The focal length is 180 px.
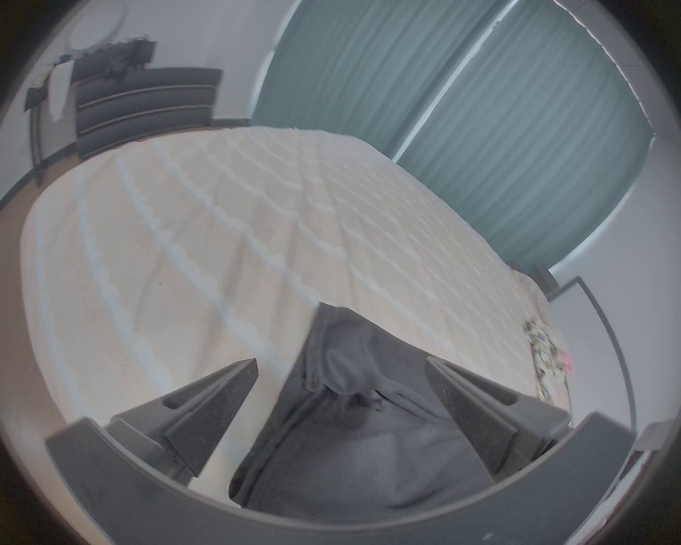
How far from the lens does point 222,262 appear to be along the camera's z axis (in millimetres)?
169

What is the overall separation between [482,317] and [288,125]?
2042 millimetres

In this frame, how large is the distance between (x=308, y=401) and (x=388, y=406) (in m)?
0.077

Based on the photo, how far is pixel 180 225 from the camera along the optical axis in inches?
6.55

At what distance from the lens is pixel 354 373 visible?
0.148m

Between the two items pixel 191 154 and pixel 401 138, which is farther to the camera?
pixel 401 138

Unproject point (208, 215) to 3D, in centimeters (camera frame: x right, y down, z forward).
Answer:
(-16.4, -7.1, 19.3)

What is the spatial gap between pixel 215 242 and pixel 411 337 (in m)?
0.265

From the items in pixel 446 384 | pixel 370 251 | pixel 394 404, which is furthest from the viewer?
pixel 370 251

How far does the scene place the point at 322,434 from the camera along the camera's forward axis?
0.366 feet

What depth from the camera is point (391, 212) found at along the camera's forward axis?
446 millimetres

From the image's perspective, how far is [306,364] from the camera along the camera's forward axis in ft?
0.480

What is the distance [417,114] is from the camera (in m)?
1.025

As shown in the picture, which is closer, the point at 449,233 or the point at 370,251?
the point at 370,251

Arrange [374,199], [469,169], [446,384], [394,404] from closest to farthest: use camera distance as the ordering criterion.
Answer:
[446,384]
[394,404]
[374,199]
[469,169]

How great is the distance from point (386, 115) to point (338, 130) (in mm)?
423

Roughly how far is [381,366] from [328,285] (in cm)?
10.6

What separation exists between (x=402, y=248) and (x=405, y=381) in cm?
25.2

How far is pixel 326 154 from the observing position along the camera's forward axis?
515mm

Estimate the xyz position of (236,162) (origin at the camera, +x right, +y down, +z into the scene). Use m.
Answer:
(-0.195, -0.208, 0.287)

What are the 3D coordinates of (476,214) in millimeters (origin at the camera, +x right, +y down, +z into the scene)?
(1120, -482, 1262)

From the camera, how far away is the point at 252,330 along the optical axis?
0.147m

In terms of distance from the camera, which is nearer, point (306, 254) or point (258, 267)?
point (258, 267)
